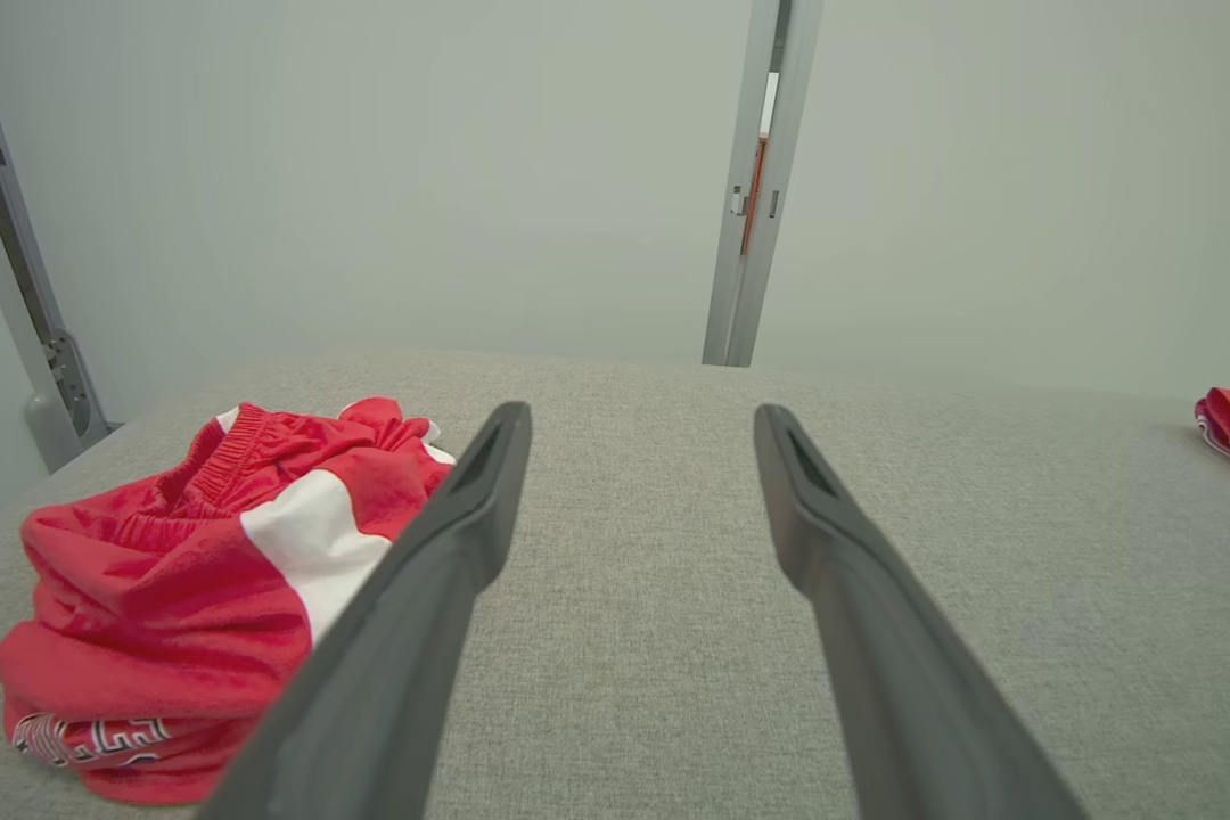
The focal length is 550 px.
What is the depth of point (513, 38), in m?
0.67
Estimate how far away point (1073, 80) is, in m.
0.69
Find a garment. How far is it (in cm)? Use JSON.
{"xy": [202, 567], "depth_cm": 18.2}
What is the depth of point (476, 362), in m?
0.50
